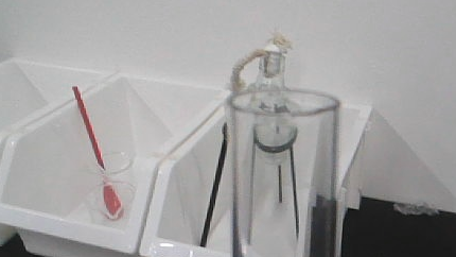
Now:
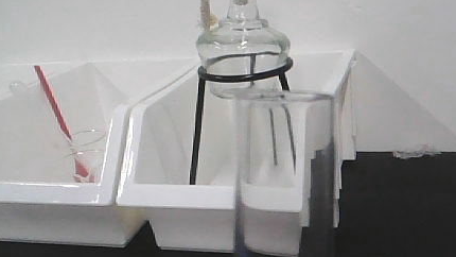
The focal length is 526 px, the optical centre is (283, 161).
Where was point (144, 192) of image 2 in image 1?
[164, 248]
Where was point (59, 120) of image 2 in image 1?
[92, 141]
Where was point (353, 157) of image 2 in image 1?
[357, 207]
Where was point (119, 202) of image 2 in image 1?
[141, 253]
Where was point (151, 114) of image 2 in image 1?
[177, 167]
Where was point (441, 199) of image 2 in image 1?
out of view
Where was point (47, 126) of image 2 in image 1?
[80, 146]
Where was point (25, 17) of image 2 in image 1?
[68, 27]
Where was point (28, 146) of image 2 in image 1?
[62, 166]
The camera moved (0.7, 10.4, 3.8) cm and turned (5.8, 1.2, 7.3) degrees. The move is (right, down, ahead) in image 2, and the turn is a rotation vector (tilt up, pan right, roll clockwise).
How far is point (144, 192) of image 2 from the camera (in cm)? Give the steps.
In image 1: (164, 248)
Lens distortion: small
With the camera's turn undone = (164, 248) rotated by (-5.8, -1.2, -7.3) degrees = (165, 320)
Shift in y = 320 - 192 = 128 px
Pixels from centre = 320 - 161 = 159 px
Depth = (focal length × move down - pixels from centre × move ahead) / shift = (526 × 10.4 - 159 × 3.8) / 128 = (5470.4 - 604.2) / 128 = 4866.2 / 128 = 38.0 cm
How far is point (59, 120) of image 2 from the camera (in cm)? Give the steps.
In image 1: (92, 141)
Lens distortion: small
With the camera's turn undone = (92, 141) rotated by (-5.8, -1.2, -7.3) degrees = (81, 220)
Shift in y = 220 - 120 = 100 px
Pixels from centre = 220 - 161 = 59 px
Depth = (focal length × move down - pixels from centre × move ahead) / shift = (526 × 10.4 - 59 × 3.8) / 100 = (5470.4 - 224.2) / 100 = 5246.2 / 100 = 52.5 cm
